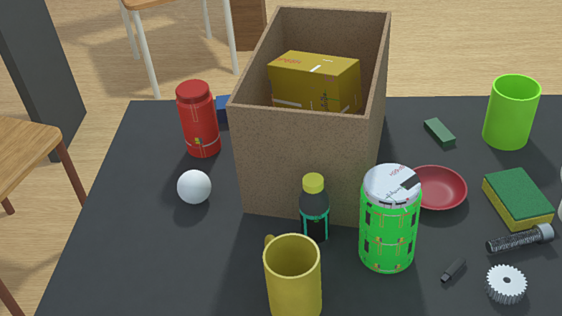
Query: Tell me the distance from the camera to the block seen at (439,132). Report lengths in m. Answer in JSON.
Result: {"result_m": 1.033}
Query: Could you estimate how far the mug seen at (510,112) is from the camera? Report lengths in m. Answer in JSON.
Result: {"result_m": 0.952}
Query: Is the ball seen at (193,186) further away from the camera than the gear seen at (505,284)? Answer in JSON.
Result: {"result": true}
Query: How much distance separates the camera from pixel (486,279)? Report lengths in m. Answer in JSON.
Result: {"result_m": 0.788}
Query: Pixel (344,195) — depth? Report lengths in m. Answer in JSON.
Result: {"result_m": 0.855}
